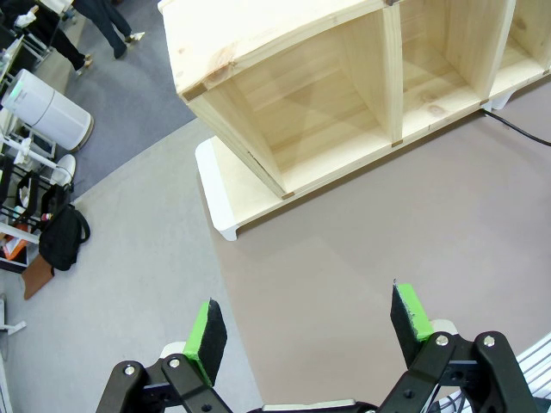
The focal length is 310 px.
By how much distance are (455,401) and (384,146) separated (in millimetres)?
417

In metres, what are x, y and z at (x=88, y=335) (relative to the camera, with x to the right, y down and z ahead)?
(-1.157, 0.773, 1.578)

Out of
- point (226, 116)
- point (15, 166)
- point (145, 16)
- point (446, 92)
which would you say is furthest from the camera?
point (145, 16)

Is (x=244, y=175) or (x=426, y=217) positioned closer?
(x=426, y=217)

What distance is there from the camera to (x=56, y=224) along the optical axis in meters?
1.777

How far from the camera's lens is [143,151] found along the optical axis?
1.854 m

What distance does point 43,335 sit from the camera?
1732 mm

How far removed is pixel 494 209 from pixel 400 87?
0.274 meters

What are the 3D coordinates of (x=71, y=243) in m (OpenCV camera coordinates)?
(-1.356, 0.212, 1.755)

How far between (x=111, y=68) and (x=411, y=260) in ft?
9.616

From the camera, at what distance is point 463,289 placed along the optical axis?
412 millimetres

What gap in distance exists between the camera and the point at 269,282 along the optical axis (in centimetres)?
52.1

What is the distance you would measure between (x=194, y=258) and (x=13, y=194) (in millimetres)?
1843

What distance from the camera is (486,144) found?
18.03 inches

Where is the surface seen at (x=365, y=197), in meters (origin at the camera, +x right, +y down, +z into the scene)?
(0.151, -0.023, 0.508)

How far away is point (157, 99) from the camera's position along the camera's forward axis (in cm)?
196.7

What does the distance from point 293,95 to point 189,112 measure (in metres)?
1.463

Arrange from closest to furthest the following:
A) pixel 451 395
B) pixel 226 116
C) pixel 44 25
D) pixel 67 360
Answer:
pixel 226 116
pixel 451 395
pixel 67 360
pixel 44 25

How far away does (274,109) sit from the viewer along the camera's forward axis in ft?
1.748

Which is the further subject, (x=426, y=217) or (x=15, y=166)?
(x=15, y=166)

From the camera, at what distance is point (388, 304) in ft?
1.468

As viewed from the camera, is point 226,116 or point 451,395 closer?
point 226,116

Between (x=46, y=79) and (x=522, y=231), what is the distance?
4.681 meters
